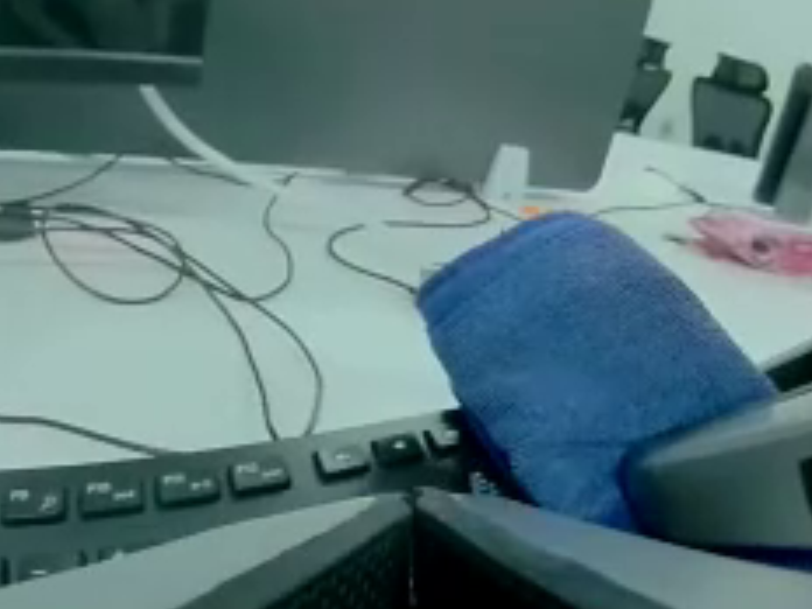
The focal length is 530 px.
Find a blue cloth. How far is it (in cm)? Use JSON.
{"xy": [575, 348], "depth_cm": 13.5}
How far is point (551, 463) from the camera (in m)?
0.130
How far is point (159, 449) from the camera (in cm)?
17.0
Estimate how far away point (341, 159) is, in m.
0.460
